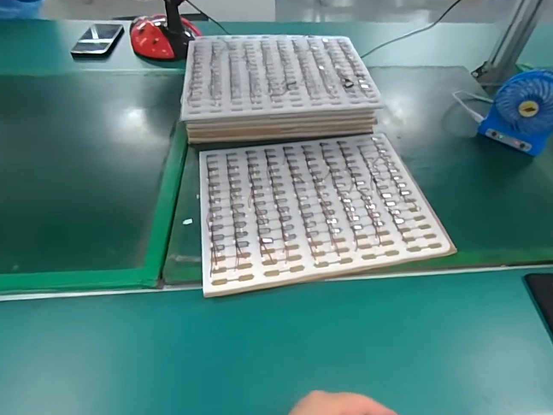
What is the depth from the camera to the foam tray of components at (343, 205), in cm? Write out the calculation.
Opposite edges: (202, 274), (455, 248)
Physical size across the line of sight: about 37.6 cm
Apparent size = sqrt((455 - 202)^2 + (274 - 248)^2) = 254 px
Focal length: about 340 px
Distance = focal length * physical size / apparent size = 340 * 37.6 / 254 = 50.3 cm
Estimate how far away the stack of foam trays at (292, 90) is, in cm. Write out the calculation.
Opposite edges: (180, 100), (381, 99)
Physical size across the line of sight: about 37.6 cm
Apparent size = sqrt((381 - 180)^2 + (100 - 99)^2) = 201 px
Distance = focal length * physical size / apparent size = 340 * 37.6 / 201 = 63.6 cm
